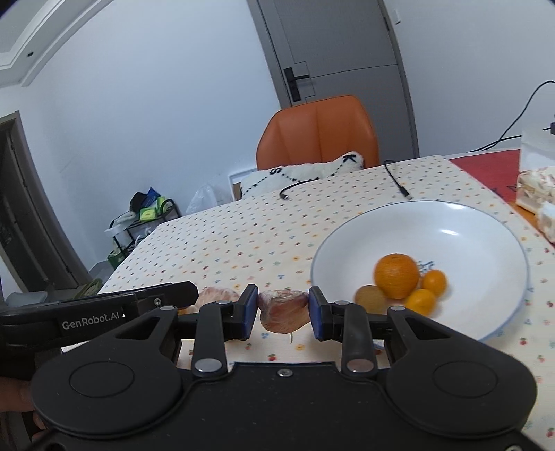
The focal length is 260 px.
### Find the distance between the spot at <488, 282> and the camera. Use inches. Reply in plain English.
From where the picture was taken, the spot at <488, 282> is about 7.1 in away.

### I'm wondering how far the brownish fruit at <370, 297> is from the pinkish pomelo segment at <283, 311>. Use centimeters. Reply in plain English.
The straight-line distance between the pinkish pomelo segment at <283, 311> and the brownish fruit at <370, 297> is 10.5 cm.

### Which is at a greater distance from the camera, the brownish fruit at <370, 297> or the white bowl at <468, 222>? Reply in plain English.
Looking at the brownish fruit at <370, 297> and the white bowl at <468, 222>, the one further back is the white bowl.

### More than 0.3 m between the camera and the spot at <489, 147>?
yep

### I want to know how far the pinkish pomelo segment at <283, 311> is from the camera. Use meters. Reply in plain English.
The pinkish pomelo segment at <283, 311> sits 0.125 m from the camera.

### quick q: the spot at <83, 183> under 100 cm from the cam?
nope

